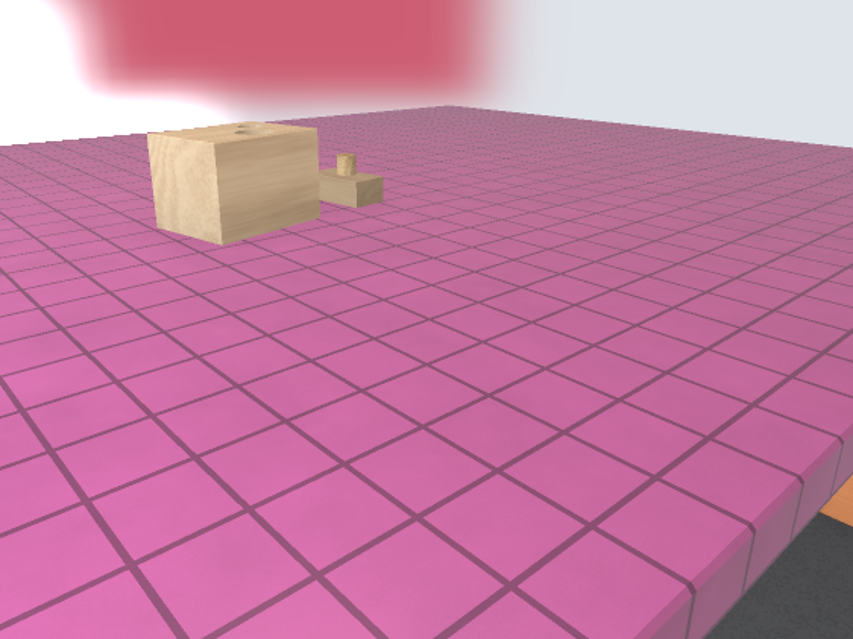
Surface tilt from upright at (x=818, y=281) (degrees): 90°
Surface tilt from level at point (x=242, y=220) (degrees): 90°
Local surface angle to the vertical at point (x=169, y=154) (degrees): 0°
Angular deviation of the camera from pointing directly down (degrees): 67°
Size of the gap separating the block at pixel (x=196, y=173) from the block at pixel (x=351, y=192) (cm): 4.5cm
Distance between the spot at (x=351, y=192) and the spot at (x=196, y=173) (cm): 15.4cm
